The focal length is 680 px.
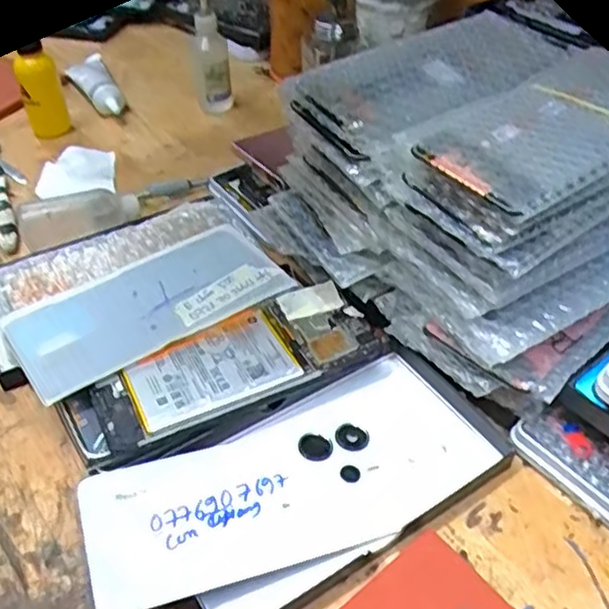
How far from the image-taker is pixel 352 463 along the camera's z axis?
1.194 ft

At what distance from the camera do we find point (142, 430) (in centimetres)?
35.5

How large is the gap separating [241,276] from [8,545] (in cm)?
20.0

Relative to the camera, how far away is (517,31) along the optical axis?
0.43 meters

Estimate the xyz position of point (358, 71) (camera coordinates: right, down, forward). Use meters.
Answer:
(0.032, -0.135, 0.391)

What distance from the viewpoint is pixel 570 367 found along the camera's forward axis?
0.35m

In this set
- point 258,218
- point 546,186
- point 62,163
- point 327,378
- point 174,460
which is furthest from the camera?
point 62,163

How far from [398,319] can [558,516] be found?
137mm

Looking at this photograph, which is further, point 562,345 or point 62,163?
point 62,163

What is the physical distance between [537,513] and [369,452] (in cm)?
9.2

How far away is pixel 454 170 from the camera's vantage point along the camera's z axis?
320mm

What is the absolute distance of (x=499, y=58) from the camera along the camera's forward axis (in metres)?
0.40

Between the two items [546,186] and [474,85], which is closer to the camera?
[546,186]

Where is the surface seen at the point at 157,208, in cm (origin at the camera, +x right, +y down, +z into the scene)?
(-10.8, -7.0, 49.6)

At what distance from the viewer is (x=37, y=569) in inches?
13.00

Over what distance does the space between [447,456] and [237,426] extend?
117 millimetres

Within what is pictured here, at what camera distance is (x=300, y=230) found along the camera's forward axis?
1.384 feet

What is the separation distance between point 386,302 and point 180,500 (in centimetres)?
16.6

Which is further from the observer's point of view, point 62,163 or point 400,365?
point 62,163

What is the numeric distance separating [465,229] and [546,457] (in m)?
0.14

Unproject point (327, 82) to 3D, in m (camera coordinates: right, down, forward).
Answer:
(0.013, -0.127, 0.387)

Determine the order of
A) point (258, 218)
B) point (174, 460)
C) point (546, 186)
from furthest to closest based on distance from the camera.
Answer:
1. point (258, 218)
2. point (174, 460)
3. point (546, 186)

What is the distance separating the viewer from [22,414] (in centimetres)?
39.4
